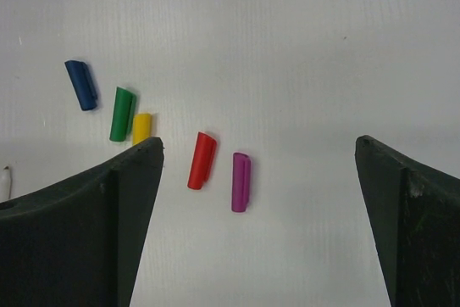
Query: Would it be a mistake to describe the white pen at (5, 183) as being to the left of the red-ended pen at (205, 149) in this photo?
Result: no
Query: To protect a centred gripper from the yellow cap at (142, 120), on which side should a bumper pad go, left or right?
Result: left
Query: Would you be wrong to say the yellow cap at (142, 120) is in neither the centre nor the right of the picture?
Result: no
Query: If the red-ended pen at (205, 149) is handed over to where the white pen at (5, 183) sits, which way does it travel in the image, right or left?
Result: left
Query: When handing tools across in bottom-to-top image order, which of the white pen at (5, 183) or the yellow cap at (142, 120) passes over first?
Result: the white pen
